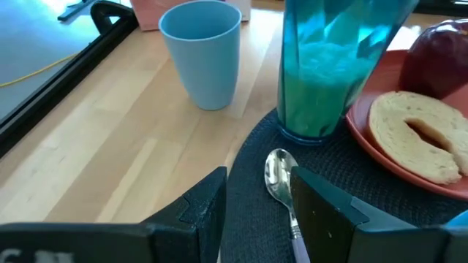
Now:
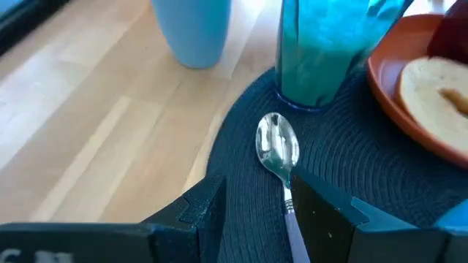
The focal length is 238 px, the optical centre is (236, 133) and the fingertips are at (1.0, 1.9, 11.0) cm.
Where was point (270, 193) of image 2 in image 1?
[279, 221]
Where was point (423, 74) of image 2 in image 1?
[391, 105]
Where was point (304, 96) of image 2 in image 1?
[308, 128]
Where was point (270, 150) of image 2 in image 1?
[277, 183]
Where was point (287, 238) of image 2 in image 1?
[295, 260]
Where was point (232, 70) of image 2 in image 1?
[242, 110]
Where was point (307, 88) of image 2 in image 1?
[310, 119]
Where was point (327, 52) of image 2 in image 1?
[324, 87]
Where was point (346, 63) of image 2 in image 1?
[342, 96]
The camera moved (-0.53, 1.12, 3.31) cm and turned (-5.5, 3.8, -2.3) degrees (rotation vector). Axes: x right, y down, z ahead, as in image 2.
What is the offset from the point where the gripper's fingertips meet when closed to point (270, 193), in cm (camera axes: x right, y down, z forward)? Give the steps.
In image 1: (279, 221)
Lens distortion: small
Without the rotation = (279, 221) rotated by (5.5, -3.8, 2.3) degrees = (259, 196)
Parallax in x = 259 - 270 = -11 px
Pixels from centre = 259 - 236 = 23 px
Depth = (focal length * move right - pixels from centre * move ahead) / parallax = (238 * (-0.53) - 23 * 3.31) / (-11) = (-126.14 - 76.13) / (-11) = -202.27 / (-11) = 18.4 cm
Right of the camera = (x - centre x) * depth / focal length = (270 - 236) * 18.4 / 238 = 2.6 cm
Down from the camera = (y - centre y) * depth / focal length = (193 - 133) * 18.4 / 238 = 4.6 cm
From the fingertips = (right, down, depth) - fingertips = (2.6, 4.6, 18.4) - (1.0, 1.9, 11.0) = (1.6, 2.7, 7.4) cm
Is that point where the fingertips would close? no
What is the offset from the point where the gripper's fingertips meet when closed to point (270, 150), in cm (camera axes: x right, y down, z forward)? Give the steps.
In image 1: (277, 183)
Lens distortion: small
Without the rotation = (277, 183) rotated by (5.5, -3.8, 2.3) degrees = (259, 160)
Parallax in x = 259 - 270 = -11 px
Pixels from centre = 259 - 236 = 23 px
Depth = (focal length * move right - pixels from centre * move ahead) / parallax = (238 * (-0.53) - 23 * 3.31) / (-11) = (-126.14 - 76.13) / (-11) = -202.27 / (-11) = 18.4 cm
Right of the camera = (x - centre x) * depth / focal length = (270 - 236) * 18.4 / 238 = 2.6 cm
Down from the camera = (y - centre y) * depth / focal length = (150 - 133) * 18.4 / 238 = 1.3 cm
From the fingertips = (right, down, depth) - fingertips = (2.6, 1.3, 18.4) - (1.0, 1.9, 11.0) = (1.6, -0.6, 7.4) cm
Is that point where the fingertips would close? no
